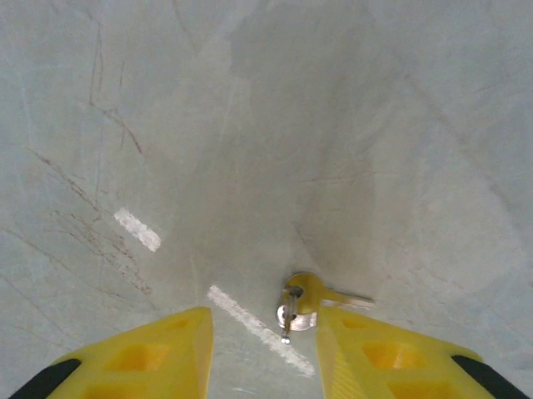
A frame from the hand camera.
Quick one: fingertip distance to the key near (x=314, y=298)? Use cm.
That's about 2.0 cm.
